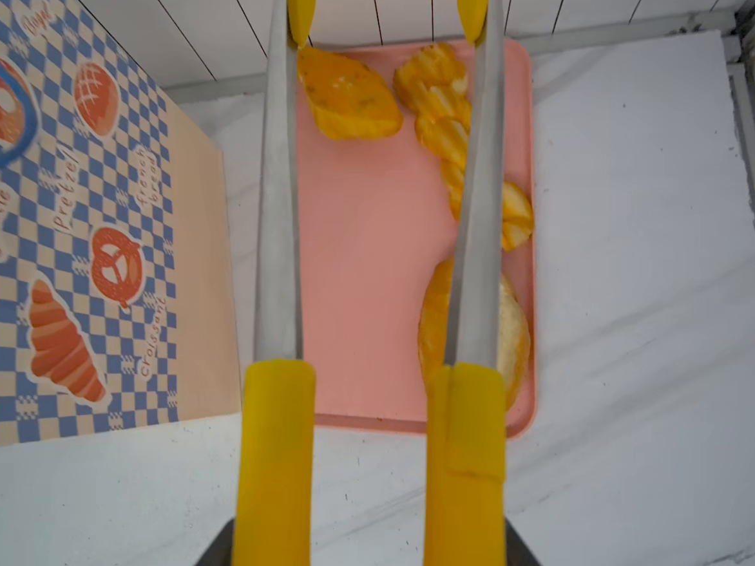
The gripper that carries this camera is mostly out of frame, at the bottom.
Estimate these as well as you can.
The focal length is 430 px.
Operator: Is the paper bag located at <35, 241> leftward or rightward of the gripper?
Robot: Left, I think.
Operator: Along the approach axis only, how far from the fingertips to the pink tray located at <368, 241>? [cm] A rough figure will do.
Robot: Roughly 36 cm ahead of the tips.
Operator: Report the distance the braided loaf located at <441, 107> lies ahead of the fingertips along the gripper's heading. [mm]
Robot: That'd be 401 mm.
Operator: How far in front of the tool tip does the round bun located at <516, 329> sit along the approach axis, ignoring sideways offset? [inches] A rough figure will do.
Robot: Roughly 9 in.
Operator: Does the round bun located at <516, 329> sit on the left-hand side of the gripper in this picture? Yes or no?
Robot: No
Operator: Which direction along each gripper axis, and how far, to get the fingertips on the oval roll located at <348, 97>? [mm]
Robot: It's 23 mm to the left, 59 mm up and 393 mm forward in the gripper's frame.
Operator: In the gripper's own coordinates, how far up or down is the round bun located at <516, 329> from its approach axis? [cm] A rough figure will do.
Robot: The up/down move of the end effector in its own frame that lines it up with the round bun located at <516, 329> is 9 cm down.
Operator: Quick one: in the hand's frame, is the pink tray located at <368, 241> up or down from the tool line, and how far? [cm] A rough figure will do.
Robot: The TCP, moving up or down in gripper coordinates to center on the pink tray located at <368, 241>, needs to go 7 cm down.
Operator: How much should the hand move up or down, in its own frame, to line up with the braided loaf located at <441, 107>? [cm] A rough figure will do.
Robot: Shift 5 cm up.
